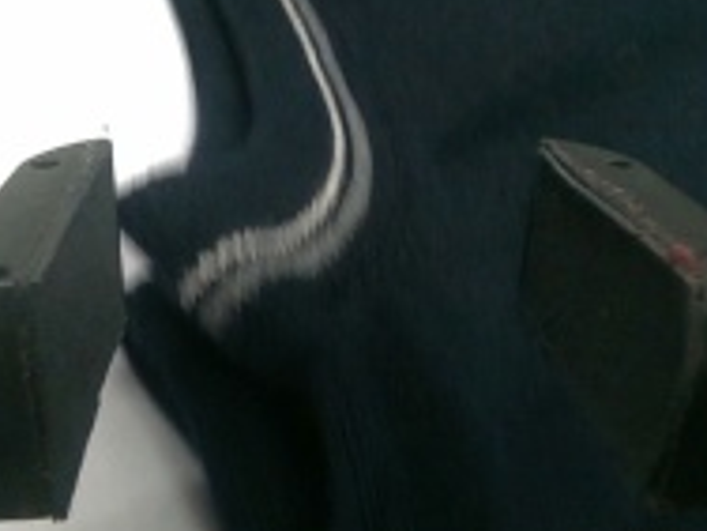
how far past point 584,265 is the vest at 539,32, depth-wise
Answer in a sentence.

I'd say 4.6 in.

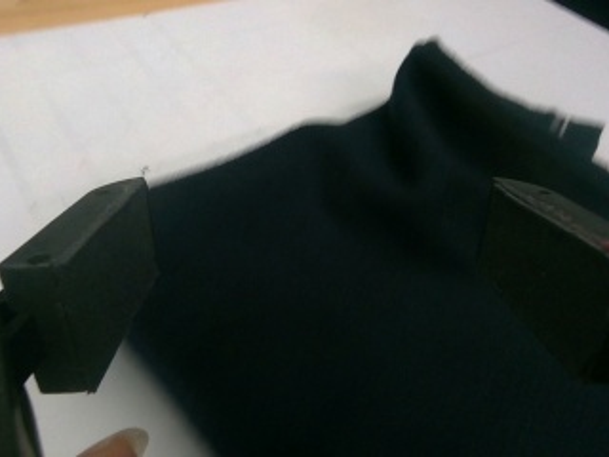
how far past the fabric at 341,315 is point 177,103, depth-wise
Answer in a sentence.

I'd say 3.1 in.

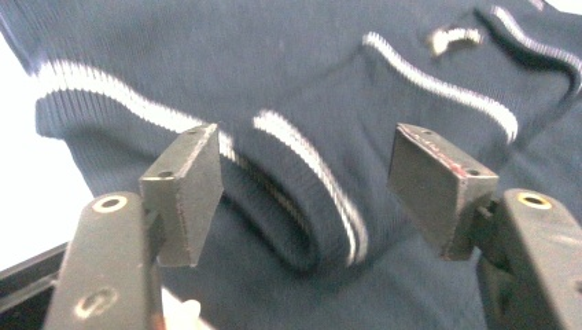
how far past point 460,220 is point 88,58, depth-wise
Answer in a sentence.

I'd say 1.7 in.

